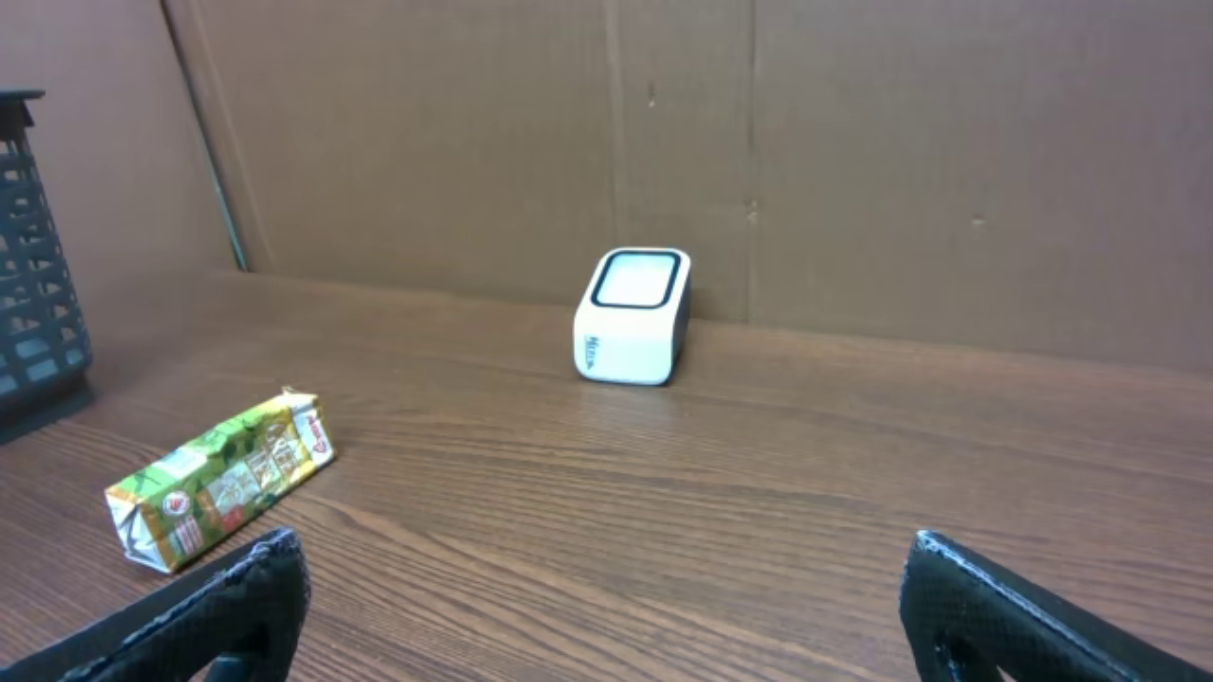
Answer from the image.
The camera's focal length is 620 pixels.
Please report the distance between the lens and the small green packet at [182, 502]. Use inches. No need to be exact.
Looks like 14 in.
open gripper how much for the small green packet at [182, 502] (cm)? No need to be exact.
Maybe 6 cm.
